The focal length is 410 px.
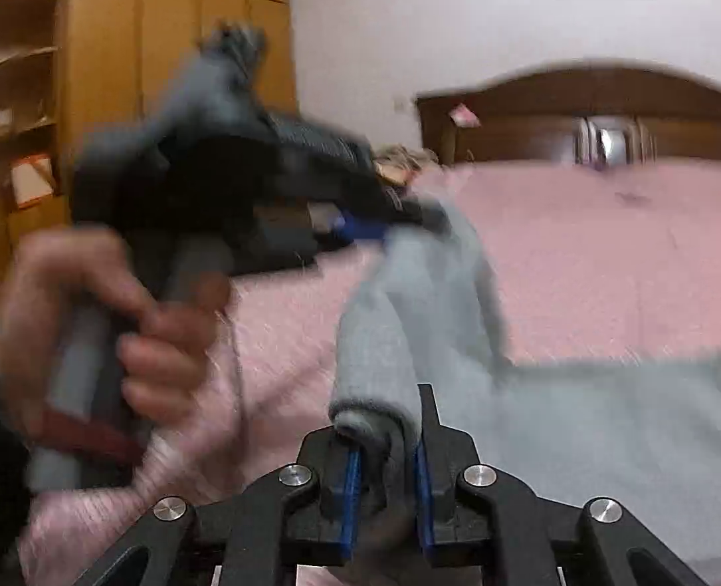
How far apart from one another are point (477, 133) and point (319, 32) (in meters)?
1.291

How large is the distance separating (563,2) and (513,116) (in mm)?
742

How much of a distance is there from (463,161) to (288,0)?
1.746m

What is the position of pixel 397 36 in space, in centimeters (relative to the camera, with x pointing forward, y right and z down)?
(207.4, 19.4, -149.7)

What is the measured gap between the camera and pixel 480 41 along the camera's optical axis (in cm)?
186.3

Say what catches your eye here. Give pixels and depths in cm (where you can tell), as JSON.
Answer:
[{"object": "pink floral bedspread", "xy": [691, 258]}, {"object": "dark wooden headboard", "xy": [605, 112], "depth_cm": 160.8}]

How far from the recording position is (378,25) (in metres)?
2.105

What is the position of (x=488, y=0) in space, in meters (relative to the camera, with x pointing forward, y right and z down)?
(1.756, 0.669, -1.596)

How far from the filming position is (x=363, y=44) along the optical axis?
7.175 ft

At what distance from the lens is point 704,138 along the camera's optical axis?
1.372 meters

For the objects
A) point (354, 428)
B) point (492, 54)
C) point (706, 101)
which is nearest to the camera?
point (354, 428)

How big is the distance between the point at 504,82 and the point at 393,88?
67.4 centimetres

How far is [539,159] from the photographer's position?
182.2 centimetres

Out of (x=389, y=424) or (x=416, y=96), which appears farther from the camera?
(x=416, y=96)

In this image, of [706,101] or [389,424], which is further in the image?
[706,101]

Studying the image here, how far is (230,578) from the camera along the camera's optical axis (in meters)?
0.051

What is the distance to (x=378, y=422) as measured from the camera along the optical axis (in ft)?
0.308

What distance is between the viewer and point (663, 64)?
4.636ft
